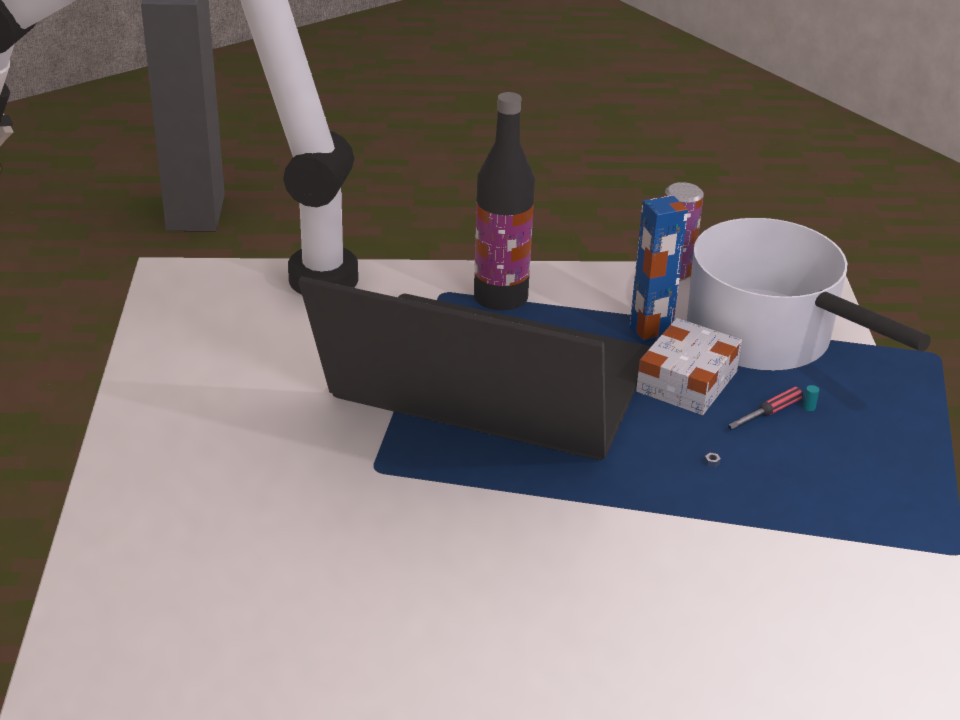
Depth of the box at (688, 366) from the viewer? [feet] 6.0 ft.
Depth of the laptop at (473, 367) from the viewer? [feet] 5.5 ft.
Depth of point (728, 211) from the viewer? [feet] 13.3 ft.
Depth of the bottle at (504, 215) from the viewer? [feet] 6.3 ft.
